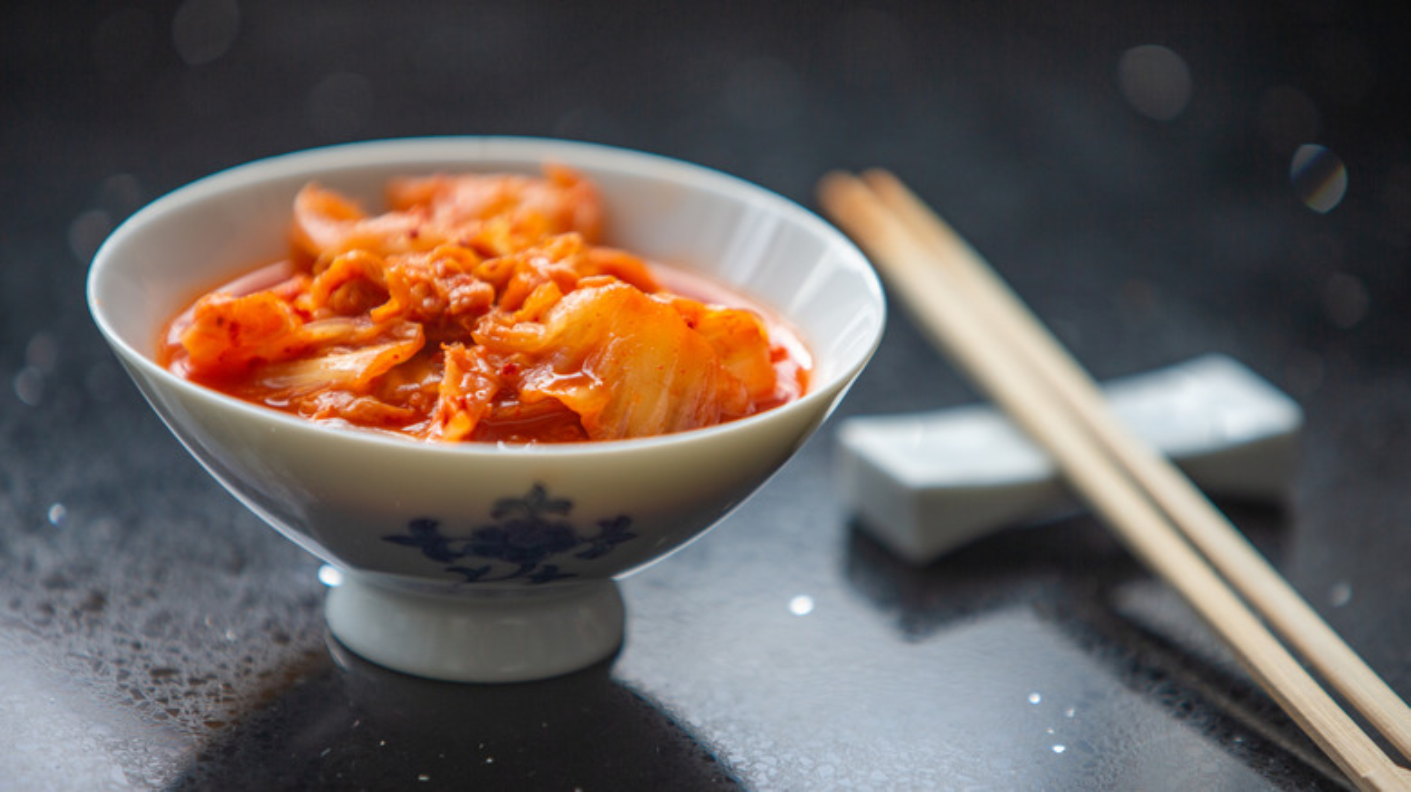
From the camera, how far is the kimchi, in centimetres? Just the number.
30.4
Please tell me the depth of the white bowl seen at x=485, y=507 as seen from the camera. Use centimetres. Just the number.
28.0
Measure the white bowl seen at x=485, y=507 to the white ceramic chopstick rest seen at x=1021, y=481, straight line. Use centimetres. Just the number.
10.6
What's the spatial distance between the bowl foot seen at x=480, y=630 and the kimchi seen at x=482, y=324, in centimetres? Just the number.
4.1
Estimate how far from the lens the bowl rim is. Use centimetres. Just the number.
36.2
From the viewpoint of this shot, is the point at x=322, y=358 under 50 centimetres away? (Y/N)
Y
